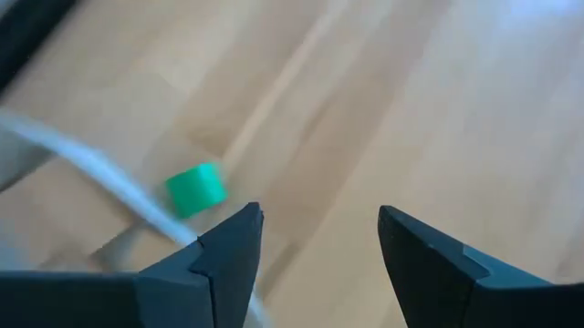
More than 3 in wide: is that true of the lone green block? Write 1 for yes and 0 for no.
0
